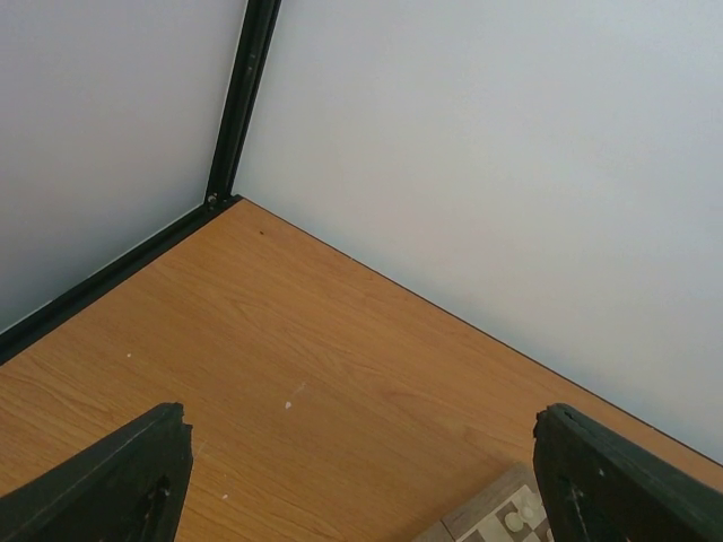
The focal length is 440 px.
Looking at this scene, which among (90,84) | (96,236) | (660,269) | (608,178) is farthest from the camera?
(660,269)

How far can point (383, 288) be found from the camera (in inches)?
25.91

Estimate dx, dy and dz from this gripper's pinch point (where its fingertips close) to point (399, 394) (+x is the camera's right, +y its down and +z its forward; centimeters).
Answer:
(4.7, 10.8, 42.2)

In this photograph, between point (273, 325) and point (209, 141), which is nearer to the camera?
point (273, 325)

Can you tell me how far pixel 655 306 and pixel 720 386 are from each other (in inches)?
6.59

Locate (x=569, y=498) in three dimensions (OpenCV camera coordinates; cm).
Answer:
(3.9, 4.2, 8.1)

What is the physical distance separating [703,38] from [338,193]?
45.3 cm

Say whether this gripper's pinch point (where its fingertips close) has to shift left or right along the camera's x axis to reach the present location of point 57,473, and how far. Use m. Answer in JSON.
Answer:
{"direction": "left", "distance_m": 0.044}

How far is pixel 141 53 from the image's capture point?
0.421 m

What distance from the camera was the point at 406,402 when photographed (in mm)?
512

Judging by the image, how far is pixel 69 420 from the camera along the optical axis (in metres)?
0.356

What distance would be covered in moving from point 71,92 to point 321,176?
343 millimetres

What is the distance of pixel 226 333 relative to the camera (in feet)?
1.586

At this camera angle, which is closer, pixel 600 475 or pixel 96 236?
pixel 600 475

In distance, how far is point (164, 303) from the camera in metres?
0.480

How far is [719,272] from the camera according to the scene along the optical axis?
554 mm

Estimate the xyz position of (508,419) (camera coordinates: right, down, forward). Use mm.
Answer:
(191, 187, 558)

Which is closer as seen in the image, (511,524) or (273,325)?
(511,524)

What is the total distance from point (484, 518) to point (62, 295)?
502 mm

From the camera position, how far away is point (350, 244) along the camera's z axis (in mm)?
701

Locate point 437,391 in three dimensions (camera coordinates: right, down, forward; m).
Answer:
(0.099, 0.147, 0.545)

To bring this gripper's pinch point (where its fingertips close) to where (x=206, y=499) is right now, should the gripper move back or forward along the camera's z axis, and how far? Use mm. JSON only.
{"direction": "forward", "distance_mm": 257}

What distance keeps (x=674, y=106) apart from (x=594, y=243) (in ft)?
0.590

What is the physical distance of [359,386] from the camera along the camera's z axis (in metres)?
0.503

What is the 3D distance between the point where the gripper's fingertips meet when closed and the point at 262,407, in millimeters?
366

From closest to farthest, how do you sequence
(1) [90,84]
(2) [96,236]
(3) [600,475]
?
(3) [600,475] → (1) [90,84] → (2) [96,236]

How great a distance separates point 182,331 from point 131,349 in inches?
2.09
